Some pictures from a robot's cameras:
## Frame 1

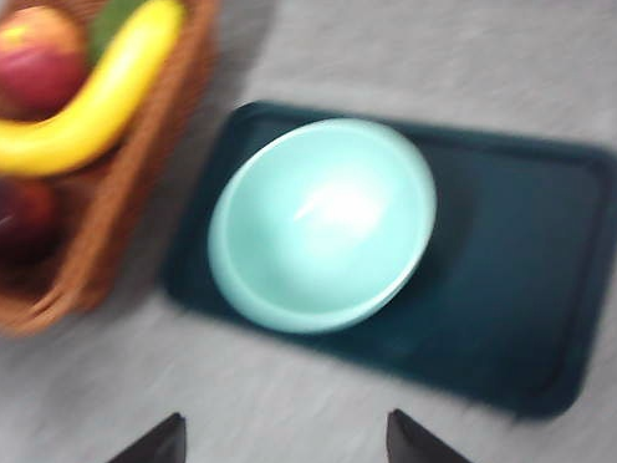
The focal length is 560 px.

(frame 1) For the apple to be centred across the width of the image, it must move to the right.
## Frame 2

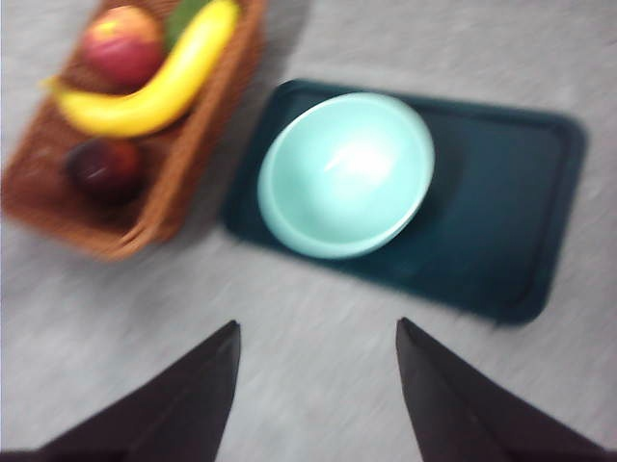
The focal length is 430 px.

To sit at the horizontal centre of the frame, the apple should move right.
